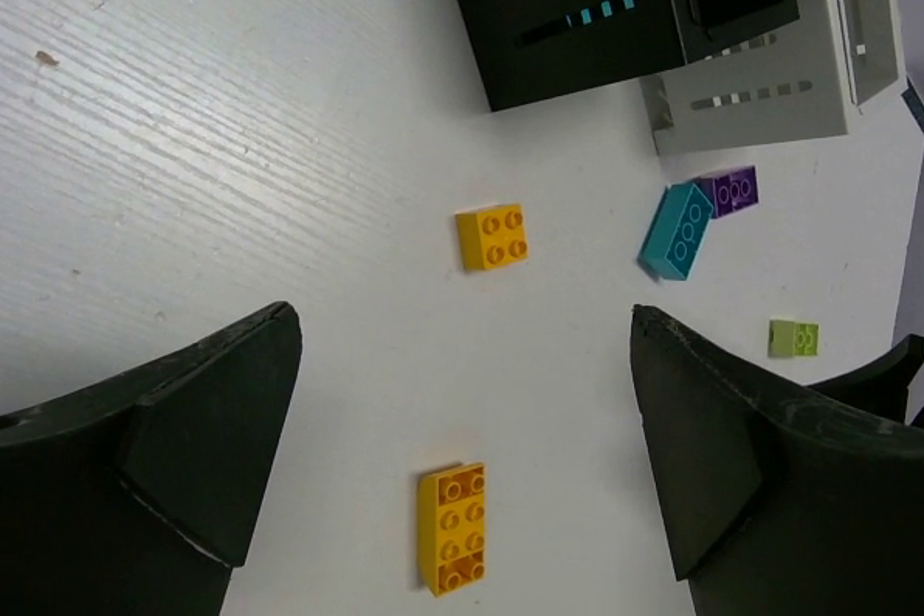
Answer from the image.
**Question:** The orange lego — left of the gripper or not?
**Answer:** Yes

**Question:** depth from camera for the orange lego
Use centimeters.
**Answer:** Approximately 31 cm

